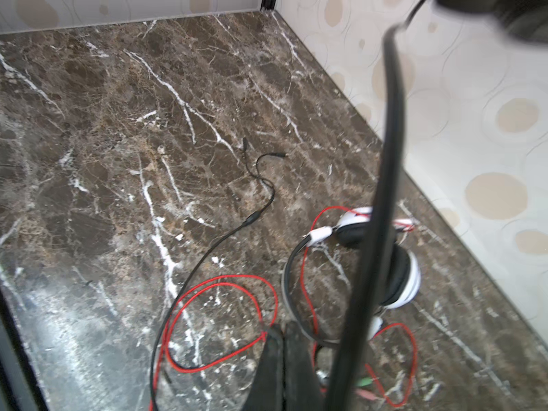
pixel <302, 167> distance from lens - 47.8 cm
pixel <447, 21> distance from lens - 41.8 cm
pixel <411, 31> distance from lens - 46.8 cm
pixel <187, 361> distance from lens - 30.6 cm
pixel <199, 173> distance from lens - 40.9 cm
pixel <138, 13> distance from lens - 54.7 cm
